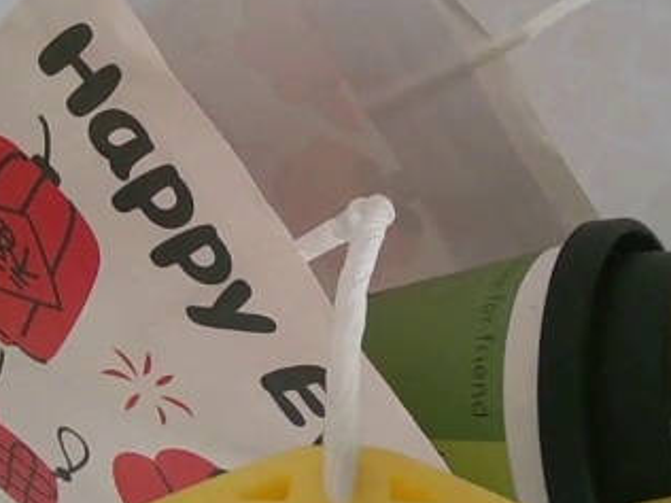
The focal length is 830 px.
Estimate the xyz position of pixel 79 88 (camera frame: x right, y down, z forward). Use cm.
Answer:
(-4.6, -3.0, 14.9)

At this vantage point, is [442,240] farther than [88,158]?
Yes

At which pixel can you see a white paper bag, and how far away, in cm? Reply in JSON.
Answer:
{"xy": [113, 270], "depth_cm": 16.9}

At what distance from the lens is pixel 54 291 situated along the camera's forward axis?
0.601 ft

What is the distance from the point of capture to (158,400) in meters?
0.18

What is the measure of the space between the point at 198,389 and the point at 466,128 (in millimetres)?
123

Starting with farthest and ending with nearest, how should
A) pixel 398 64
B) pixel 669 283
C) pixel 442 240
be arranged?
pixel 442 240 > pixel 398 64 > pixel 669 283

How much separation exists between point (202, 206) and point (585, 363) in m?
0.08

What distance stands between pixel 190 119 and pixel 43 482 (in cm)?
13.9

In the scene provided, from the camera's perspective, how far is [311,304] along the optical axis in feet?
0.49

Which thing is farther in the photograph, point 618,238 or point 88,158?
point 618,238

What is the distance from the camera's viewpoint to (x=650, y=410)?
0.15 metres

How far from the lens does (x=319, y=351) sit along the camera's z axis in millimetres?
155

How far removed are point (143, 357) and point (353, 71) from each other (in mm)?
116

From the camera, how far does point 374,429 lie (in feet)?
0.52

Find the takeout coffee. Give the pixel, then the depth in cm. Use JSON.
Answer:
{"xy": [474, 366], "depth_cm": 17.6}

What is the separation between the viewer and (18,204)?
0.17m

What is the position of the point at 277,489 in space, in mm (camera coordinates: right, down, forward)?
(-6, 23, 82)

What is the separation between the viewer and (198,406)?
0.582 feet
